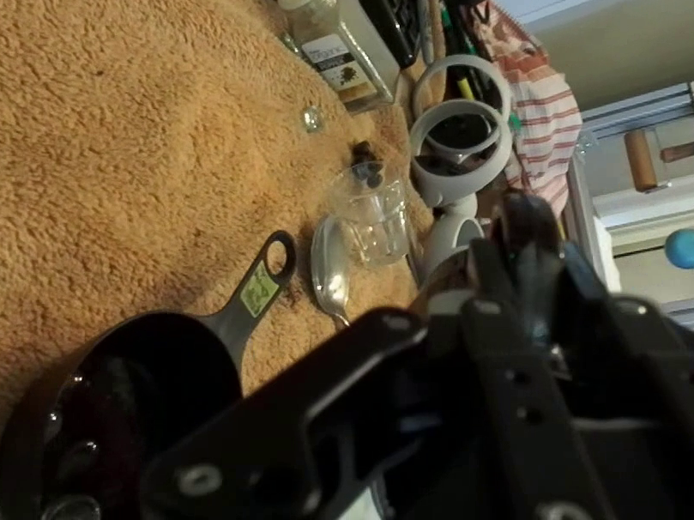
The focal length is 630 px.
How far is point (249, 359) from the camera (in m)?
0.33
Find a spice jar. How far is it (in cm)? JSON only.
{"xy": [334, 32], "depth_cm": 42.6}
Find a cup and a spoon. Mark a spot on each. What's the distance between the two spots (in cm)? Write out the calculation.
Cup: at (368, 186), depth: about 45.5 cm
Spoon: at (329, 250), depth: about 39.3 cm
Difference in the image plane: about 4.8 cm
Depth difference = 45.5 - 39.3 = 6.2 cm
Distance = sqrt(difference in the image plane^2 + depth difference^2) = sqrt(4.8^2 + 6.2^2) = 7.8 cm
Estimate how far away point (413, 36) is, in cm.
58.9
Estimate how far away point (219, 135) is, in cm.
34.6
